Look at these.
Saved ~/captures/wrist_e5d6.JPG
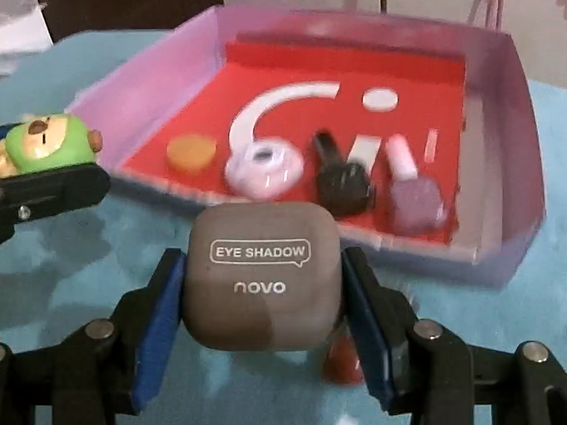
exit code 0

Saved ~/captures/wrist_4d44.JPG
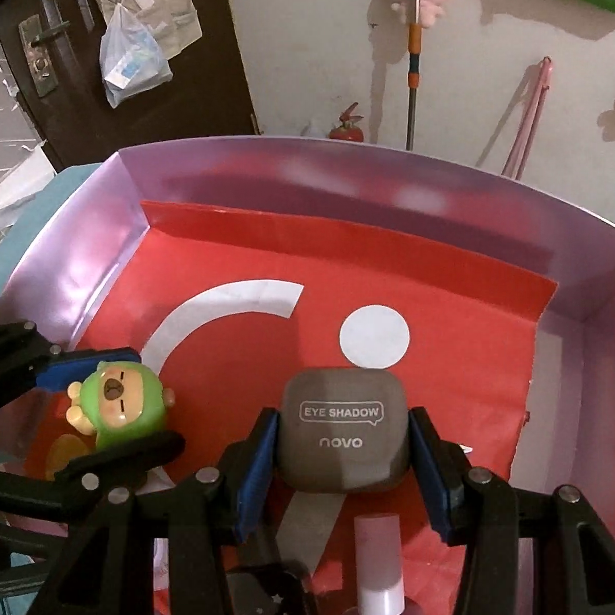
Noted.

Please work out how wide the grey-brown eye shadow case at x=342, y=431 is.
46 millimeters.

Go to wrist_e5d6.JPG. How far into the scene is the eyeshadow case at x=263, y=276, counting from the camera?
106 millimeters.

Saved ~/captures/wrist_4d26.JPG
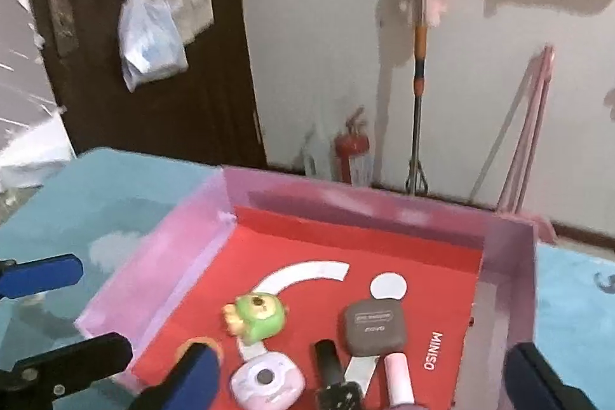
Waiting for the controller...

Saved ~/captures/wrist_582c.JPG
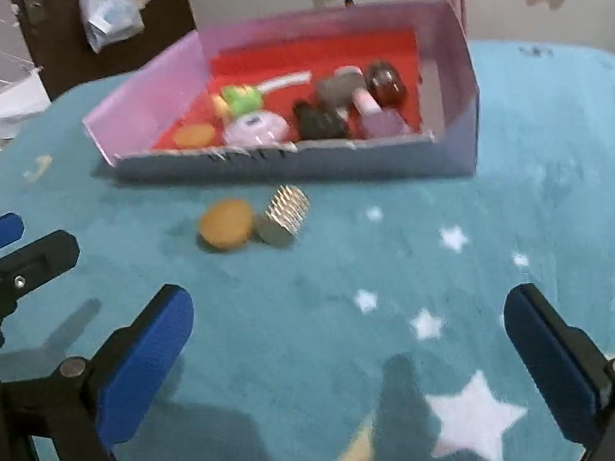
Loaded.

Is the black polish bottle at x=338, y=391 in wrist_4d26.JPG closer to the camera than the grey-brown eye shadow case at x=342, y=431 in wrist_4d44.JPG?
No.

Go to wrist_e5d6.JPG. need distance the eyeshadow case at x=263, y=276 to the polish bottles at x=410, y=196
143 millimeters.

